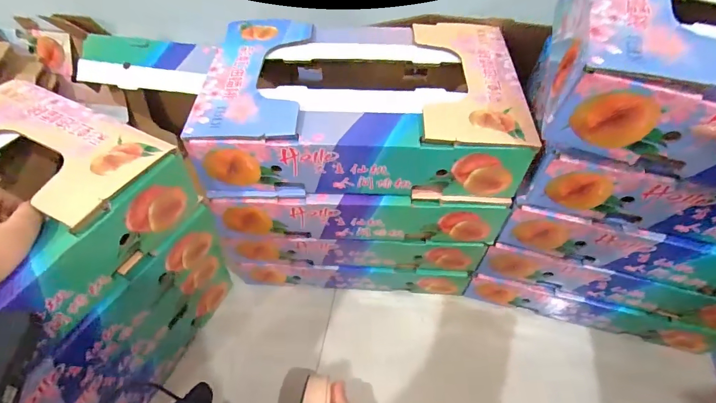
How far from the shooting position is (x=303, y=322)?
0.719 metres

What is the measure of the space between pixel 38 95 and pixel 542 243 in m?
0.661

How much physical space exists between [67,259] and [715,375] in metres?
0.915

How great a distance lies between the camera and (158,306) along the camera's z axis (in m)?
0.507

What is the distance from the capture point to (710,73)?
12.53 inches

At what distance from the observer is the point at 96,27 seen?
0.789 metres

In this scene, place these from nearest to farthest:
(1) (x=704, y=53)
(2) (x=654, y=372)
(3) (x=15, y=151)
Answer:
(1) (x=704, y=53) < (3) (x=15, y=151) < (2) (x=654, y=372)

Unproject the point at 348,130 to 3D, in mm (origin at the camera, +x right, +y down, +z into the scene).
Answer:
(-11, -82, 452)

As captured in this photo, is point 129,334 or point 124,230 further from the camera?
point 129,334

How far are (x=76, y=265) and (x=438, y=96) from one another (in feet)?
1.373

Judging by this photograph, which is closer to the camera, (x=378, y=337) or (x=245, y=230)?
(x=245, y=230)

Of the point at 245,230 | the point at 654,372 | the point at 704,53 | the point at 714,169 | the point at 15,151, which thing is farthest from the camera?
the point at 654,372

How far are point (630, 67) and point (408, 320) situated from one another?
509mm

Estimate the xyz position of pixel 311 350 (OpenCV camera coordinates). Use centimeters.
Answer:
(-8.2, 26.1, 69.0)

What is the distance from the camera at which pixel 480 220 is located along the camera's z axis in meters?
0.532

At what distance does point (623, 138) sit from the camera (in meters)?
0.371

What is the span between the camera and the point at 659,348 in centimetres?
67.9

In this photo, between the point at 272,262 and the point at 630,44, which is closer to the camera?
the point at 630,44

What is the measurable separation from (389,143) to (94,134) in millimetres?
321

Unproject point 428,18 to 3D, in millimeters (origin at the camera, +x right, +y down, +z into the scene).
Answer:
(103, -266, 573)

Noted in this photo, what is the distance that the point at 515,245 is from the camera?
1.859ft

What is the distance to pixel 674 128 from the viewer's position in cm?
34.7

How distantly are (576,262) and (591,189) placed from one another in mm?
164
